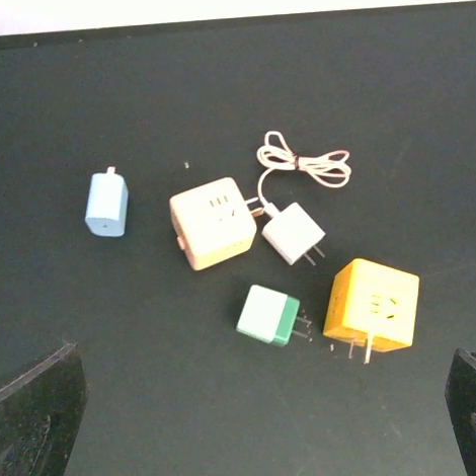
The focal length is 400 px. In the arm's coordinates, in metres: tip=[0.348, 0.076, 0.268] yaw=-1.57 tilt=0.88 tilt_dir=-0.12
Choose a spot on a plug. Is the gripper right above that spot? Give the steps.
Plug: pixel (292, 232)
Going straight down, the gripper lands at: (225, 401)
Offset right in the picture ≈ 0.053 m
Offset up in the picture ≈ 0.143 m
Picture right, in the arm's axes = (cos(yaw), sin(yaw)) = (cos(-1.57), sin(-1.57)) = (0.001, -1.000)
Picture up, in the arm's axes = (-sin(yaw), cos(yaw)) = (1.000, 0.001)
Move = offset right * picture right + offset up * picture up = 0.053 * (0.001, -1.000) + 0.143 * (1.000, 0.001) = (0.143, -0.053) m
New position = tip + move = (0.348, 0.076) + (0.143, -0.053) = (0.491, 0.023) m
Length of the move = sqrt(0.143^2 + (-0.053)^2) = 0.153 m
Lined up (within 0.02 m)? 0.153 >= 0.02, so no
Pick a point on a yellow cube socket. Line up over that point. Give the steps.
Yellow cube socket: pixel (373, 299)
Going straight down, the gripper lands at: (225, 401)
Offset right in the picture ≈ 0.112 m
Offset up in the picture ≈ 0.075 m
Picture right, in the arm's axes = (cos(yaw), sin(yaw)) = (cos(-1.57), sin(-1.57)) = (0.001, -1.000)
Picture up, in the arm's axes = (-sin(yaw), cos(yaw)) = (1.000, 0.001)
Move = offset right * picture right + offset up * picture up = 0.112 * (0.001, -1.000) + 0.075 * (1.000, 0.001) = (0.075, -0.112) m
New position = tip + move = (0.348, 0.076) + (0.075, -0.112) = (0.423, -0.036) m
Length of the move = sqrt(0.075^2 + (-0.112)^2) = 0.135 m
Lined up already (within 0.02 m)? 0.135 >= 0.02, so no
